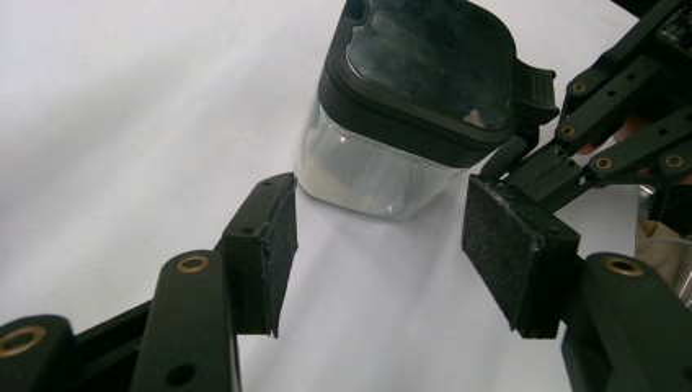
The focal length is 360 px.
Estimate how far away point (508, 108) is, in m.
0.129
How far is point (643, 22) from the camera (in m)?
0.155
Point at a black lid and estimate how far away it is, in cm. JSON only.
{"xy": [416, 84], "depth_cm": 12.3}
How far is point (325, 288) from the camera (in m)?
0.174
